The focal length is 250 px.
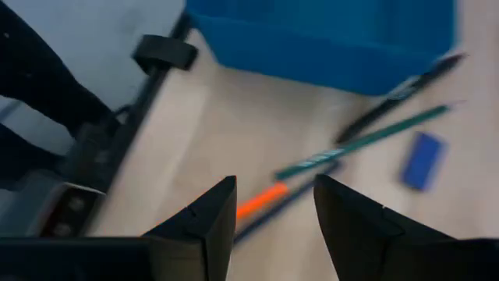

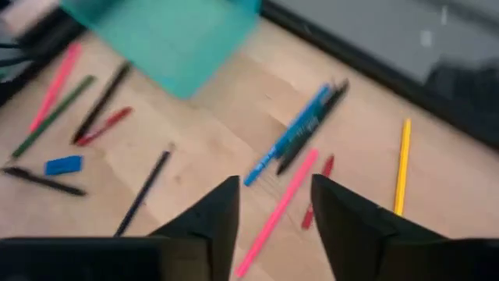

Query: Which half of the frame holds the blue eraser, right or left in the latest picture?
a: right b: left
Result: b
